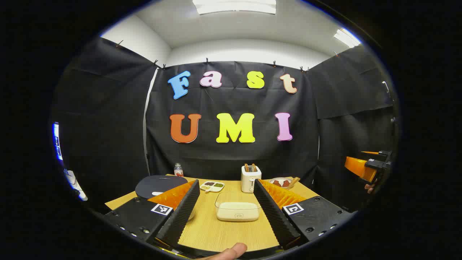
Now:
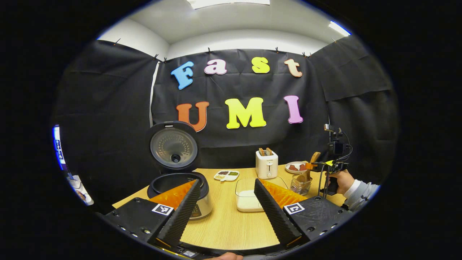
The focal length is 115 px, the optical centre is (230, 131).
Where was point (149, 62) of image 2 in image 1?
[149, 67]
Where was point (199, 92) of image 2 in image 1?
[193, 104]
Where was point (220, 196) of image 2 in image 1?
[203, 205]
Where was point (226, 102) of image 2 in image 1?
[218, 116]
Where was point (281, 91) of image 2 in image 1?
[273, 107]
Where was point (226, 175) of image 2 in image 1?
[212, 186]
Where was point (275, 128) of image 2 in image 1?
[263, 145]
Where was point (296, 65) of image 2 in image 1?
[292, 80]
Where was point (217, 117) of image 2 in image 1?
[208, 131]
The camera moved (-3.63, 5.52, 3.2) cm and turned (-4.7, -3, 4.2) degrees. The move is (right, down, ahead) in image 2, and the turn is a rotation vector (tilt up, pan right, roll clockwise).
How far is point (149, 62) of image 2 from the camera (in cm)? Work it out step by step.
In image 1: (149, 67)
Lens distortion: too large to triangulate
Depth ~ 78.1 cm
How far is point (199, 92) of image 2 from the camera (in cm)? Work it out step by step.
In image 1: (193, 104)
Lens distortion: too large to triangulate
Depth ~ 96.1 cm
